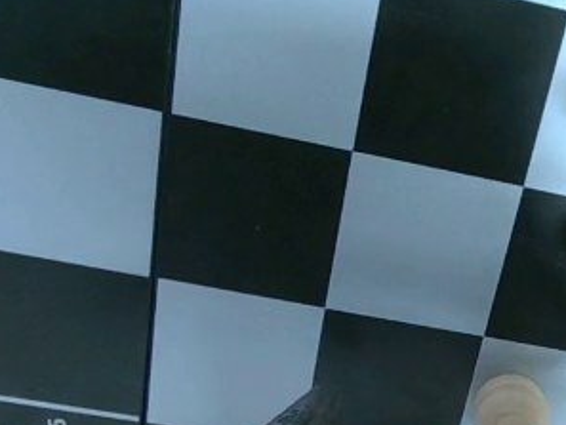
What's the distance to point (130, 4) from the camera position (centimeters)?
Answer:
14.8 cm
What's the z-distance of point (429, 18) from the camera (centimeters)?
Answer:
14.1 cm
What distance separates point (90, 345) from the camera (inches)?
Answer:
6.7 in
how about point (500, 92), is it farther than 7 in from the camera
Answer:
no
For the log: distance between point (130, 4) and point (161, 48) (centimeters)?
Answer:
0.8 cm
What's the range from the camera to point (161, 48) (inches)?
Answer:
5.9 in
